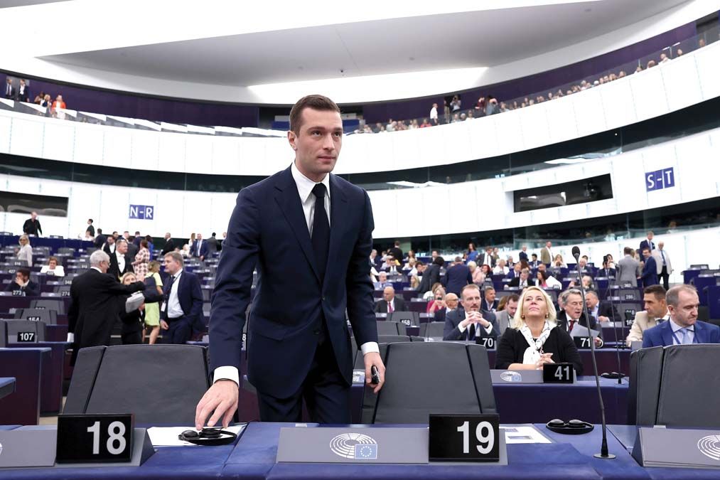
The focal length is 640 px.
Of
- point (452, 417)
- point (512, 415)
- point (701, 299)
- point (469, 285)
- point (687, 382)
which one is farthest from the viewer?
point (701, 299)

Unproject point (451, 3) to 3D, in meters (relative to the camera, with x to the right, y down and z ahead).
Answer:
(2.82, -7.29, 19.78)

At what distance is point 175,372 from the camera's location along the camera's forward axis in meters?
2.12

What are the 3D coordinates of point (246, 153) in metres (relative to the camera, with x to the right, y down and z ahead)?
(-4.42, -3.34, 24.94)

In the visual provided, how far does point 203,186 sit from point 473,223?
10.4m

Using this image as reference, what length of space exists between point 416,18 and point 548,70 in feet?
18.2

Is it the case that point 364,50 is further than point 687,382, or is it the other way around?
point 364,50

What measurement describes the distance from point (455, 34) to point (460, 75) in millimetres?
3777

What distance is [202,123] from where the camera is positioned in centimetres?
2775

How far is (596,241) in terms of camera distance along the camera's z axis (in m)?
18.5

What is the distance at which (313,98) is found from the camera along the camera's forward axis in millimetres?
1969

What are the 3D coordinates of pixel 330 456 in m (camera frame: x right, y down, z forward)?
(-0.06, 0.43, 1.27)

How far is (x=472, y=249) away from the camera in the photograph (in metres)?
17.6

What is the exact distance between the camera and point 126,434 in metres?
1.28

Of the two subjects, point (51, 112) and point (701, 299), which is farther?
point (51, 112)

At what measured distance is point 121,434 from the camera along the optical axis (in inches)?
50.2

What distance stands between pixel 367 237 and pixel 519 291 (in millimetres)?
8670

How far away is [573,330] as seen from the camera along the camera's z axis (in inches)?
211

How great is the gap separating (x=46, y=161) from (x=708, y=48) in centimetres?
2084

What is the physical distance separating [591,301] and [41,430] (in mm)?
6529

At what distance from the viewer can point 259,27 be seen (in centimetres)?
2162

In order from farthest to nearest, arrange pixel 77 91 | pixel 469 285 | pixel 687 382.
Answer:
pixel 77 91 → pixel 469 285 → pixel 687 382

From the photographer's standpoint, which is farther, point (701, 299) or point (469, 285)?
point (701, 299)
